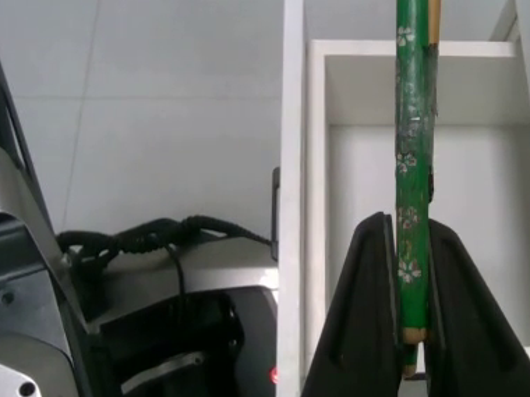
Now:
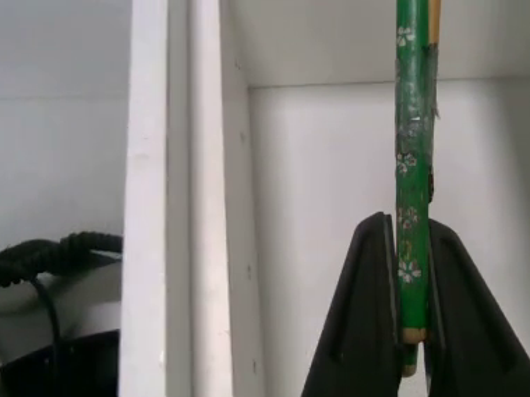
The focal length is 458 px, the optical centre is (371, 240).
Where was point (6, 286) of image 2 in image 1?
[149, 251]
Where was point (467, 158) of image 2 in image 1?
[485, 186]
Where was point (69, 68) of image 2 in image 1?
[174, 71]
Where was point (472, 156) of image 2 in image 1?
[488, 185]
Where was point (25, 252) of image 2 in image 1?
[159, 228]
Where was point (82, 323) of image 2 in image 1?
[193, 282]
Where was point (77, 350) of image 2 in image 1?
[191, 300]
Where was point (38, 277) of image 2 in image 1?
[170, 247]
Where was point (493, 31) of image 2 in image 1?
[509, 97]
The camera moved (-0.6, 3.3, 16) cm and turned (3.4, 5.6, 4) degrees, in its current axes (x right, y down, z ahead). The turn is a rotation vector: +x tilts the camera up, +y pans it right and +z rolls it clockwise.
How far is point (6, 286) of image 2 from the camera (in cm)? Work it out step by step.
Match in image 1: (149, 251)
Lens distortion: too large to triangulate
Depth ≈ 49.2 cm
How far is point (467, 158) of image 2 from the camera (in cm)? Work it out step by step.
Match in image 1: (485, 186)
Lens distortion: small
With the camera's turn undone = (485, 186) rotated by (-3.4, -5.6, -4) degrees = (435, 208)
Disparity in y = 208 - 158 = 50 px
Pixels from centre = 208 - 240 = -32 px
Depth = (focal length × move down - pixels from centre × move ahead) / disparity = (458 × 3.3 - (-32) × 16) / 50 = (1511.4 - (-512)) / 50 = 2023.4 / 50 = 40.5 cm
